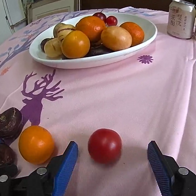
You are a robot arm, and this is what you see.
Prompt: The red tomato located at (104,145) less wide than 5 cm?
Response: Yes.

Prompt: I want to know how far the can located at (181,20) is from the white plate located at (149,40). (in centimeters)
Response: Around 13.7 cm.

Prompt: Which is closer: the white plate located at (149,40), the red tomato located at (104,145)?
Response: The red tomato sits closer.

